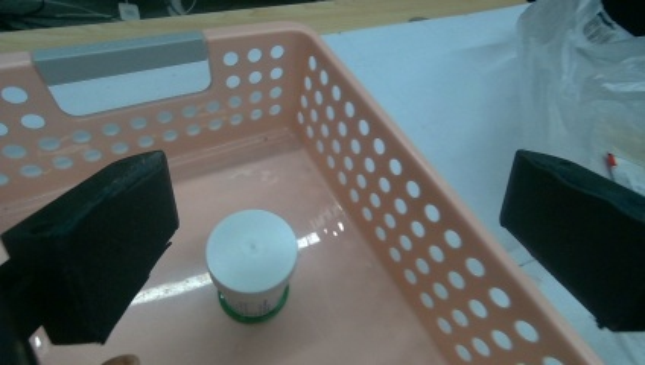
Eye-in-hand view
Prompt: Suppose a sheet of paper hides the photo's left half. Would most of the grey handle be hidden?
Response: Yes

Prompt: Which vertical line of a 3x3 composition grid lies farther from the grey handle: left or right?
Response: Right

